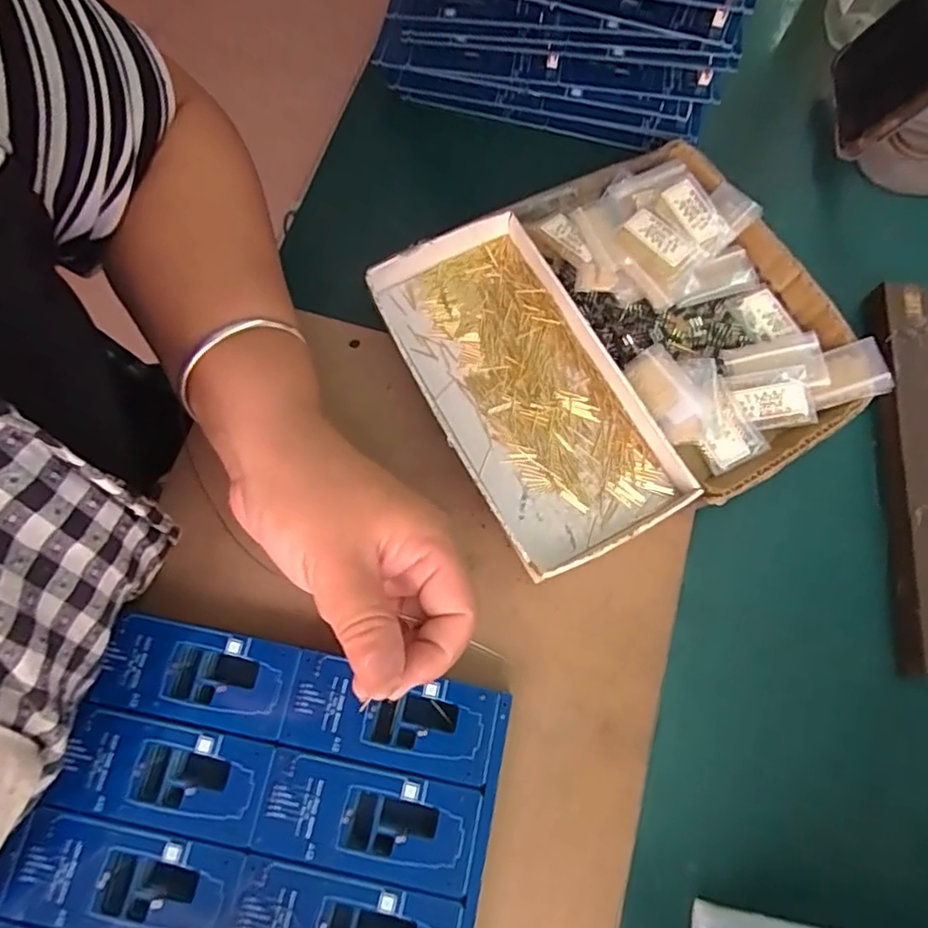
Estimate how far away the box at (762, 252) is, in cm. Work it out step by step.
Edge pixels: (447, 444), (803, 265)
True size ≈ 21.3 cm
Size in the image = √((803 - 447)² + (444 - 265)²) = 398 px
Focal length ≈ 610 px
Distance from the camera = focal length · true size / size in the image = 610 · 21.3 / 398 = 32.6 cm
